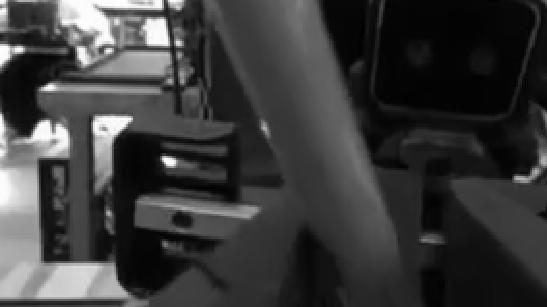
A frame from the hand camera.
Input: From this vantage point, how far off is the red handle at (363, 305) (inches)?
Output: about 3.5 inches
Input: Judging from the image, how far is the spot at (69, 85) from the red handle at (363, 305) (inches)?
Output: about 77.0 inches
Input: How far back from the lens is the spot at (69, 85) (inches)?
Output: about 76.4 inches
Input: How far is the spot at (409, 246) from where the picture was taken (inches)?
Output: about 6.1 inches
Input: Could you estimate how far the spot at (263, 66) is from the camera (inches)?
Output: about 2.8 inches
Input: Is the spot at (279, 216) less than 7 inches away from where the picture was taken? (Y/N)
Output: Y
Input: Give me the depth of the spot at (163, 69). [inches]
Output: about 85.2 inches
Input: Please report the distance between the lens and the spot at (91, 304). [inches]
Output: about 23.1 inches
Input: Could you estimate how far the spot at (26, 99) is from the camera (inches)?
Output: about 155.0 inches
